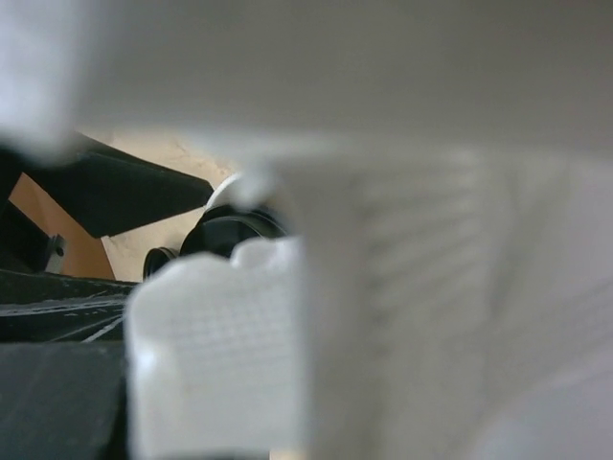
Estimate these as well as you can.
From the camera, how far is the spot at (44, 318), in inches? 5.1 in.
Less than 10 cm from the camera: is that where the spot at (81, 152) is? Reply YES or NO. NO.
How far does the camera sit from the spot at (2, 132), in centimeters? 16.8 cm.
